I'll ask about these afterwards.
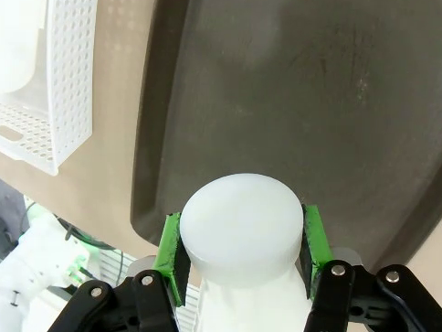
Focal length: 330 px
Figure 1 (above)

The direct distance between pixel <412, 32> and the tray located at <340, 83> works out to 0.072 meters.
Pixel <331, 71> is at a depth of 0.240 meters.
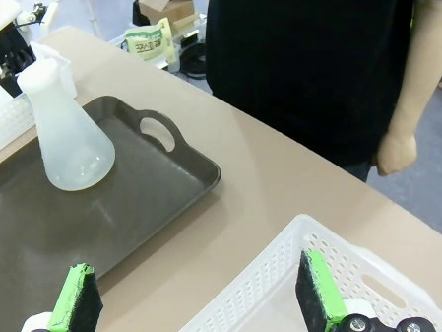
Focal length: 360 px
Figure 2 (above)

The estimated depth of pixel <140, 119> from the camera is 0.520 meters.
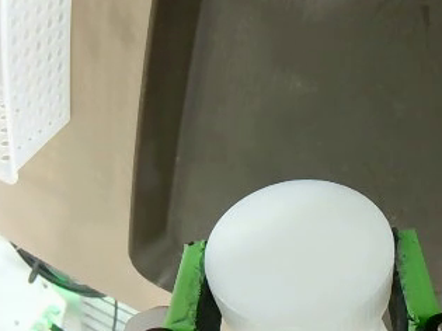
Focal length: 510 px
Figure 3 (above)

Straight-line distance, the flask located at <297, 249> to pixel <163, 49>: 0.181 meters.
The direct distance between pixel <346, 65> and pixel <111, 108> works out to 0.167 meters.
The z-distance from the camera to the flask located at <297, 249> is 0.133 meters.
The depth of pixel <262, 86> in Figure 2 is 0.565 meters.
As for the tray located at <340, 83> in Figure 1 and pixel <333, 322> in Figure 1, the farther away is the tray located at <340, 83> in Figure 1.
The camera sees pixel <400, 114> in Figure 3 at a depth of 0.264 meters.
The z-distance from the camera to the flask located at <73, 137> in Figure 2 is 0.417 meters.
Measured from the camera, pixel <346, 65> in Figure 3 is 0.264 meters away.
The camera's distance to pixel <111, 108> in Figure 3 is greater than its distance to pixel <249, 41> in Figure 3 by 0.069 meters.
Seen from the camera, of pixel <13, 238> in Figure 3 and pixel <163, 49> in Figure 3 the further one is pixel <13, 238> in Figure 3.
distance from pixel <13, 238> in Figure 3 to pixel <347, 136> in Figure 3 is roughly 0.365 meters
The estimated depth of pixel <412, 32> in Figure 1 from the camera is 0.203 meters.
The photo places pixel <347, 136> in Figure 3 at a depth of 0.284 meters.
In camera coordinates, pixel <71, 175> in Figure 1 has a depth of 0.410 meters.
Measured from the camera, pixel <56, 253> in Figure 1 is 0.658 meters away.
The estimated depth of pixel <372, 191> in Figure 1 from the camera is 0.279 meters.
